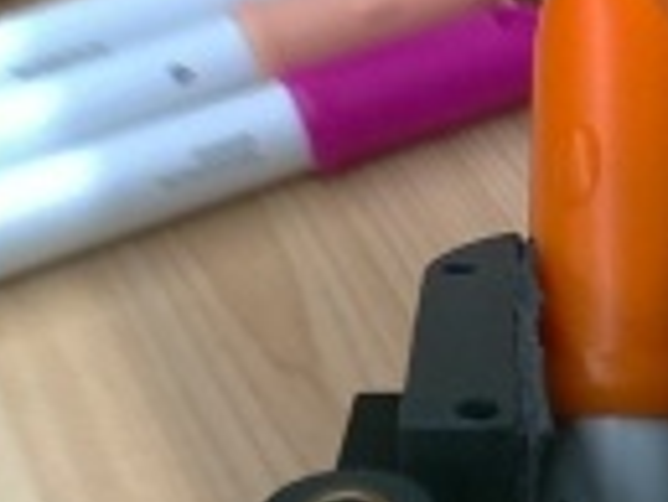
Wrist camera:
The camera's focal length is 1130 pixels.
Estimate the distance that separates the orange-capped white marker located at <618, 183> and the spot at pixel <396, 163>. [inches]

Approx. 3.5 inches.

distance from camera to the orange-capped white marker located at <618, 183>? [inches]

Approx. 3.9 inches.

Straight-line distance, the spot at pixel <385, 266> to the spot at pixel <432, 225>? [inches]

Approx. 0.4 inches.

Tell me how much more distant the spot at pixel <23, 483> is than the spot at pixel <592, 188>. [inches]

Approx. 2.3 inches.

